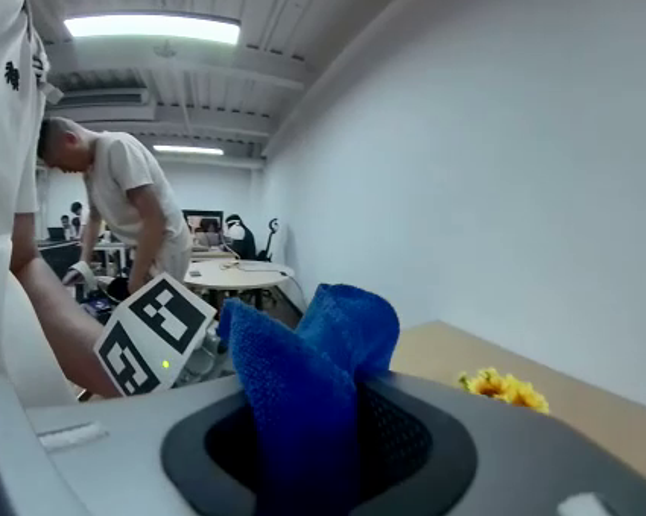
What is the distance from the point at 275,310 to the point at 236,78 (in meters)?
2.960

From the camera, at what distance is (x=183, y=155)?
13.402 feet

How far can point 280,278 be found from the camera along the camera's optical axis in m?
1.583

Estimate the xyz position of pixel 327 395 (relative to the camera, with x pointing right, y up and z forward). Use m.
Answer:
(0.001, -0.050, 0.076)

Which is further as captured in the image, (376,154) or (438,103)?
(376,154)

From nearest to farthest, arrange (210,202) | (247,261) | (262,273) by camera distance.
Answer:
(262,273) → (247,261) → (210,202)

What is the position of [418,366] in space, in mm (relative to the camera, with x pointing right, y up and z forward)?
(281, -322, 611)

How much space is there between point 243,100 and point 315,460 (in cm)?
389.8

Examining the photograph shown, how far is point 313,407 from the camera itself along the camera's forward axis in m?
0.074

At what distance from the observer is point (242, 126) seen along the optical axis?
340.1 cm

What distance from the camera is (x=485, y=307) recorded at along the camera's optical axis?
2.440 feet

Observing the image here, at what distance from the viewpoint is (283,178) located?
3173 millimetres

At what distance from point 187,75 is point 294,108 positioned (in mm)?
1400

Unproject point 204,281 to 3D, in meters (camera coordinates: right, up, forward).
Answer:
(-0.744, -0.148, 1.354)

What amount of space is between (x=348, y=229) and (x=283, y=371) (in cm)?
159.9

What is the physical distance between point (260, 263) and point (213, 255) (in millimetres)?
689

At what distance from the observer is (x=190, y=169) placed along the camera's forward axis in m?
4.293

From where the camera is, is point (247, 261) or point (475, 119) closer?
point (475, 119)

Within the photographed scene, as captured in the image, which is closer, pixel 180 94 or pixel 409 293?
pixel 409 293

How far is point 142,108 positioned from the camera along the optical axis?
7.527 feet

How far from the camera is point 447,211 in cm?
88.9

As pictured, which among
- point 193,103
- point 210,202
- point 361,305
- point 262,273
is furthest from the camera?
point 210,202

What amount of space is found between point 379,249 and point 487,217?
0.676 meters
